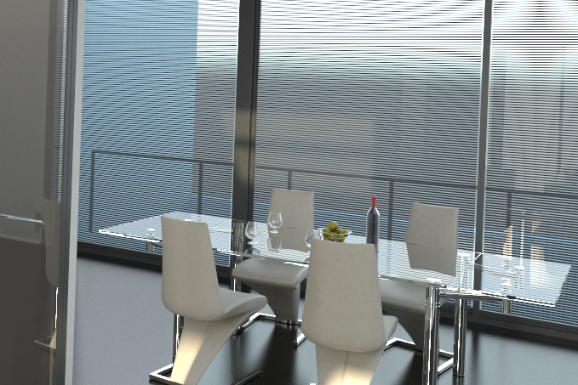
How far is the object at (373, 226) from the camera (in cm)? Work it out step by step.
Edges: (375, 195), (374, 247)
Real span ~ 32.0 cm
Apparent span = sqrt((375 - 374)**2 + (247 - 195)**2) = 52 px
Focal length ~ 750 px
Depth = focal length * real span / apparent span = 750 * 32.0 / 52 = 461.5 cm
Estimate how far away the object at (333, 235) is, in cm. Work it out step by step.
Edges: (315, 233), (350, 233)
Real span ~ 20.9 cm
Apparent span = 350 - 315 = 35 px
Depth = focal length * real span / apparent span = 750 * 20.9 / 35 = 447.9 cm
